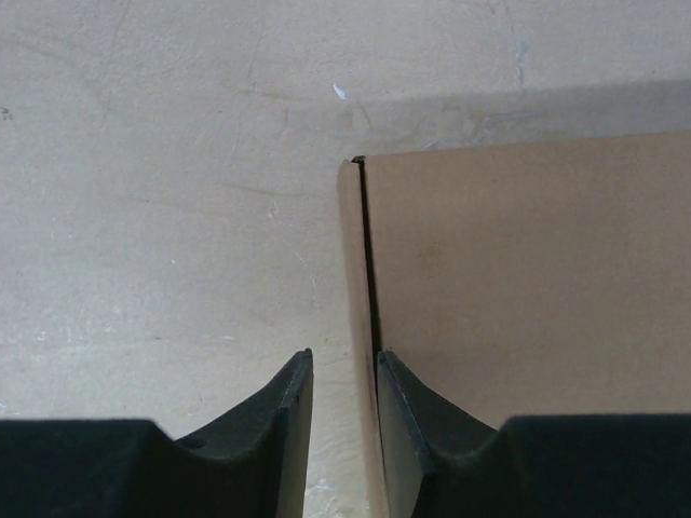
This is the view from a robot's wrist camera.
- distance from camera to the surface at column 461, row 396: 15.4 centimetres
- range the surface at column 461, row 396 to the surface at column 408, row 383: 5.7 centimetres
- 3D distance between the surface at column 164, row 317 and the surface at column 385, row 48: 16.0 centimetres
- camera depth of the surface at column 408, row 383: 10.6 centimetres
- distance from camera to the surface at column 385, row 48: 21.7 centimetres
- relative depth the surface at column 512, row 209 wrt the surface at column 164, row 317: -6.0 centimetres
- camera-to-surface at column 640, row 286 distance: 15.1 centimetres
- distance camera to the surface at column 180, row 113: 21.0 centimetres
